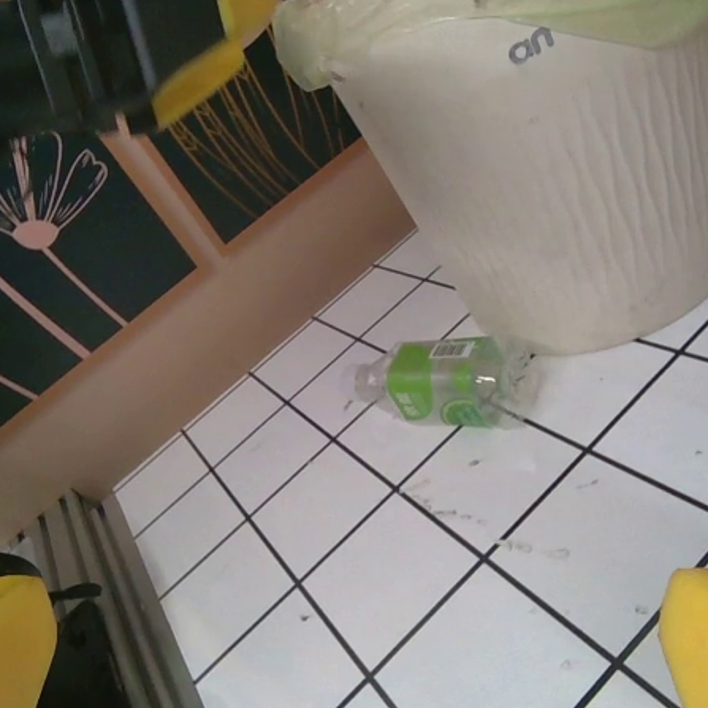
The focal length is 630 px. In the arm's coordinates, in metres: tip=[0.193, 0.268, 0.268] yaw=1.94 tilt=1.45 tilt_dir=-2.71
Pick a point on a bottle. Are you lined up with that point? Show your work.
Bottle: at (466, 380)
Spot straight below the gripper: below the picture
Error right in the picture ≈ -0.007 m
Error up in the picture ≈ 0.306 m
Picture right, in the arm's axes = (cos(yaw), sin(yaw)) = (cos(1.94), sin(1.94)) = (-0.361, 0.933)
Picture up, in the arm's axes = (-sin(yaw), cos(yaw)) = (-0.933, -0.361)
Move = error right * picture right + error up * picture up = -0.007 * (-0.361, 0.933) + 0.306 * (-0.933, -0.361) = (-0.283, -0.117) m
New position = tip + move = (0.193, 0.268) + (-0.283, -0.117) = (-0.090, 0.151) m
Distance to move = sqrt((-0.283)^2 + (-0.117)^2) = 0.306 m
Lined up (within 0.02 m)? 0.306 >= 0.02, so no
